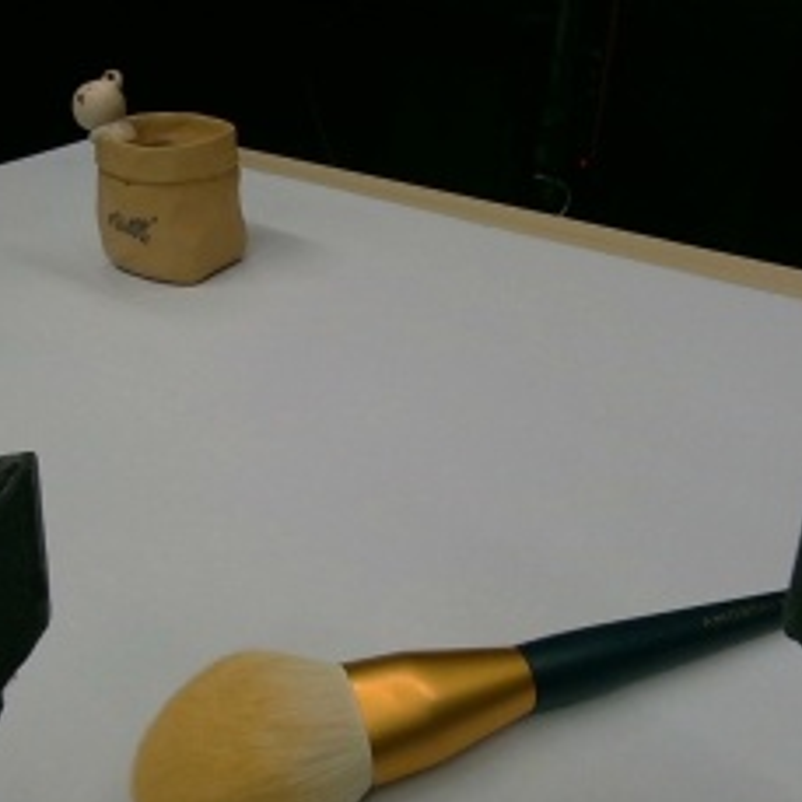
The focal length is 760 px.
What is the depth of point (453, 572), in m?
0.241
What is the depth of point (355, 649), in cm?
21.7
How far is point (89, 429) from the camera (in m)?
0.313
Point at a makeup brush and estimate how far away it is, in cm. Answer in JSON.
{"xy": [422, 709], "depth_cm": 18.1}
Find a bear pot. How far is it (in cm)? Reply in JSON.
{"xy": [166, 194], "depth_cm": 39.9}
